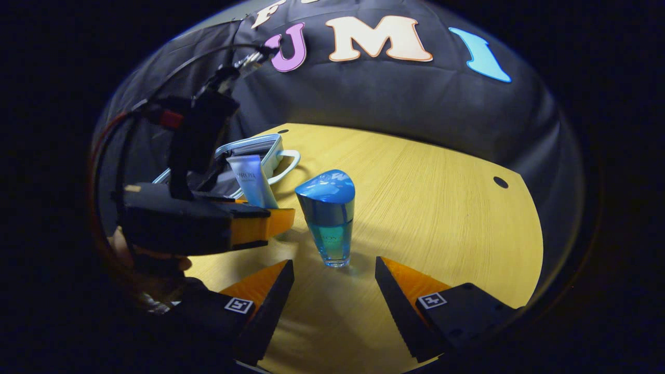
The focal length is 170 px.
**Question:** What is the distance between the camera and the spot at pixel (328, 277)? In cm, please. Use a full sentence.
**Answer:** The spot at pixel (328, 277) is at a depth of 19.7 cm.

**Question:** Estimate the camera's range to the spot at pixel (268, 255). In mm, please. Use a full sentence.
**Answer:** The spot at pixel (268, 255) is at a depth of 228 mm.

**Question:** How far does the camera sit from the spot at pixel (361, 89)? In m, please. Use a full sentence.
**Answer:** The spot at pixel (361, 89) sits 0.486 m from the camera.

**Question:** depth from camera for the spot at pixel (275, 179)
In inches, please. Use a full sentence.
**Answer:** The range from the camera to the spot at pixel (275, 179) is 12.2 in.

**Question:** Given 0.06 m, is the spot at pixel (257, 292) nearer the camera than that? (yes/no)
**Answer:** No.

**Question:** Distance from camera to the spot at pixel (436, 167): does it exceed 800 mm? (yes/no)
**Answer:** No.

